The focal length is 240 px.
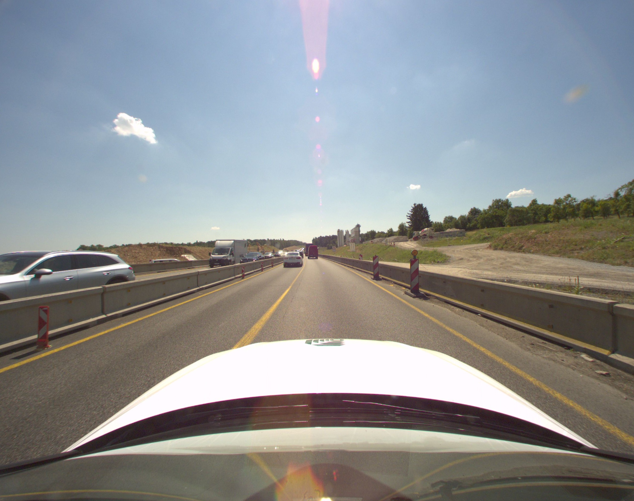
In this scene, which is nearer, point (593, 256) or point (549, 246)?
point (593, 256)

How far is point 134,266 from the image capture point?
8.12 m

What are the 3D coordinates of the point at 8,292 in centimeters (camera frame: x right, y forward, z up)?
(-654, 496, -89)

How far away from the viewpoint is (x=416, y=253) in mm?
35429

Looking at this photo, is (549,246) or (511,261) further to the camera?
(549,246)

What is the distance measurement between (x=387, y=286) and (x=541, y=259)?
18.6 m

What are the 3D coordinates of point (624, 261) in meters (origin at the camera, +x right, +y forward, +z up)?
(20.47, 16.02, -0.83)

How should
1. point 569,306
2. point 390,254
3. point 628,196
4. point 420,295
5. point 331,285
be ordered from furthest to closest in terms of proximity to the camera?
point 628,196
point 390,254
point 331,285
point 420,295
point 569,306

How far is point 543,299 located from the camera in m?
4.03

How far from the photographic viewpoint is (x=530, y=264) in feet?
58.7

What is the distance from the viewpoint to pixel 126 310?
589 cm

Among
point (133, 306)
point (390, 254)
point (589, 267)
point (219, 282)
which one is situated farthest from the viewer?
point (390, 254)

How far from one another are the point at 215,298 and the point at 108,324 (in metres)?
2.98

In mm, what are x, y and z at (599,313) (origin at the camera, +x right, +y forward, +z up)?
(3782, 3225, -869)

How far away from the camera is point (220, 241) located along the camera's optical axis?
26600 mm

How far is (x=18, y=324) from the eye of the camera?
3.86m

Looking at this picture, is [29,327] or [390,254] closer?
[29,327]

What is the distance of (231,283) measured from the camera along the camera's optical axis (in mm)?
11765

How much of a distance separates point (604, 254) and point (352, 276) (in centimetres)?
1919

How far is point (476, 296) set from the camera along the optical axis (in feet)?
18.4

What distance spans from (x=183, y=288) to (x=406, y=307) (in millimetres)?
7430

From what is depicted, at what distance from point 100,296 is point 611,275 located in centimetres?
2165

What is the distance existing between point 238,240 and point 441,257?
938 inches
